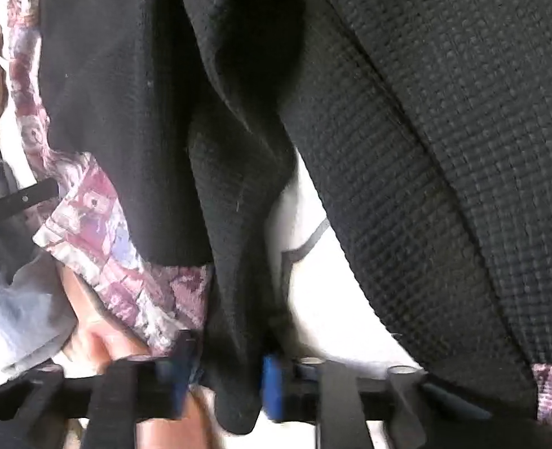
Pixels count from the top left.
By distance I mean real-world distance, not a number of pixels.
how far is it the spot at 268,3 to the spot at 255,2 -> Around 0.004m, point to point.
how far is it the spot at 287,58 to the spot at 293,181 -> Around 0.034m, point to point.
how far is it the spot at 516,39 to the spot at 551,137 -> Around 0.020m, point to point.
